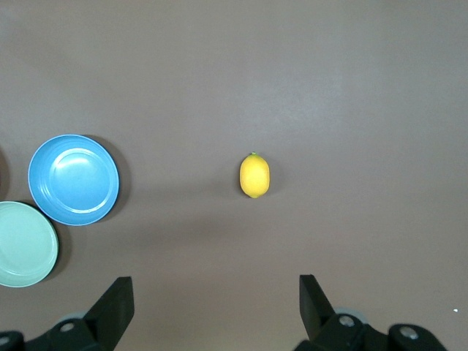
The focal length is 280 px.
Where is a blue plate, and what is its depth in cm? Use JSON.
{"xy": [72, 175], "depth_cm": 62.3}
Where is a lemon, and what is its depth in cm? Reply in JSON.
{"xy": [254, 167], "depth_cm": 55.9}
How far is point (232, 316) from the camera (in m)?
0.658
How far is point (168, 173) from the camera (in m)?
0.621
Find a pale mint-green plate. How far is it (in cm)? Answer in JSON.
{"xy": [28, 237], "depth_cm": 64.4}
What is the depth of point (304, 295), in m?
0.138
